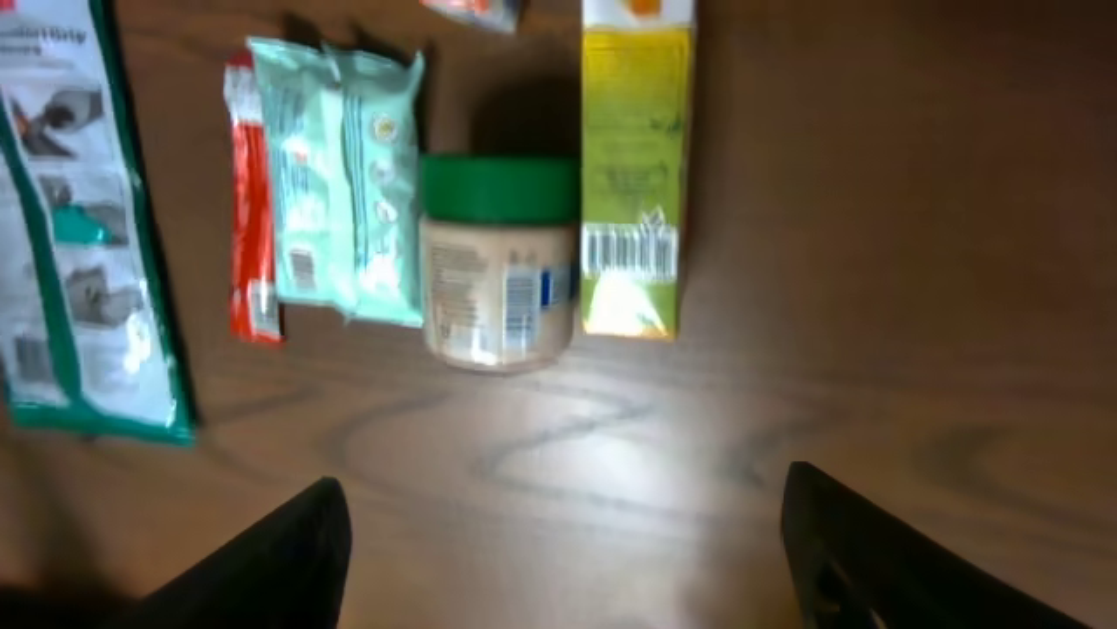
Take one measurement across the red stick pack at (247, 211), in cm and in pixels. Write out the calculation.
Actual size ≈ 14.9 cm
Opposite edges: (235, 55), (257, 341)
Size in pixels = √((257 - 235)² + (341 - 55)²) = 287 px
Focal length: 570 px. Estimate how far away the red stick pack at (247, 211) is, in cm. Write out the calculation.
Distance = focal length × actual size / size in pixels = 570 × 14.9 / 287 = 29.6 cm
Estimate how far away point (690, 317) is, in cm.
27.0
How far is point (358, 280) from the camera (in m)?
0.281
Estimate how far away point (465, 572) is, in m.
0.349
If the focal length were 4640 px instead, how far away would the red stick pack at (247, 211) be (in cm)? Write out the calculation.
Distance = focal length × actual size / size in pixels = 4640 × 14.9 / 287 = 240.9 cm
